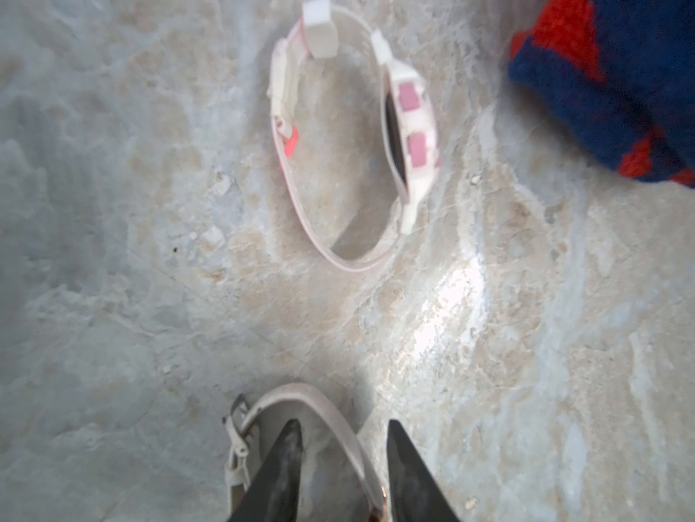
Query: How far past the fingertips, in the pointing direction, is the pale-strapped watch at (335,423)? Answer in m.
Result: 0.005 m.
